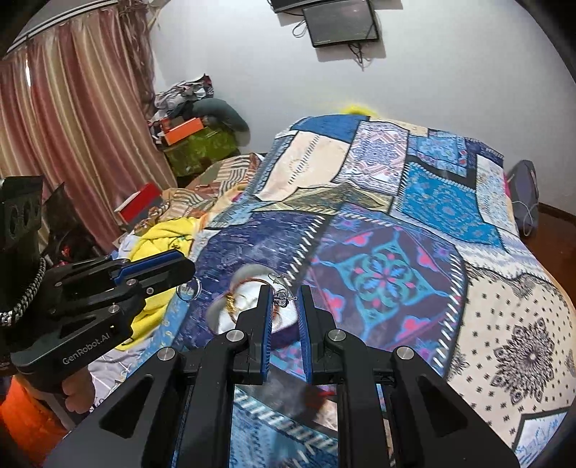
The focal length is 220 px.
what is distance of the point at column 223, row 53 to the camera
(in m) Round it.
1.21 meters, roughly.
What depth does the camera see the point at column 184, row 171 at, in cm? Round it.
Approximately 163 centimeters.
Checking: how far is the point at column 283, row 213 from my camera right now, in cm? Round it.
35 centimeters.
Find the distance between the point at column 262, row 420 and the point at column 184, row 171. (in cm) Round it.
Around 181 centimeters, point to point.
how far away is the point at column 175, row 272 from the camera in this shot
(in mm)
Roughly 140 millimeters.
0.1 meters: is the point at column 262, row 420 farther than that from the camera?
yep
